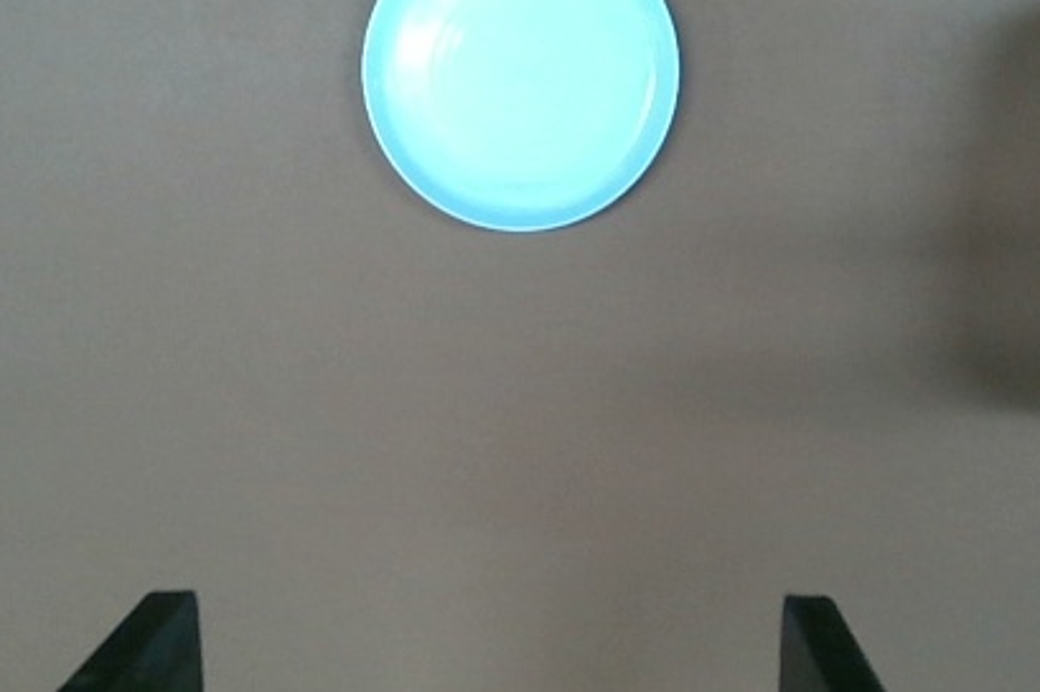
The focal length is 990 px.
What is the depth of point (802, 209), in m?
0.61
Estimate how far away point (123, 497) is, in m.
0.64
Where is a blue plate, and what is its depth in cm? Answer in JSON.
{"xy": [520, 44], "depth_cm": 58.4}
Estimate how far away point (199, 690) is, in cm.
15.7
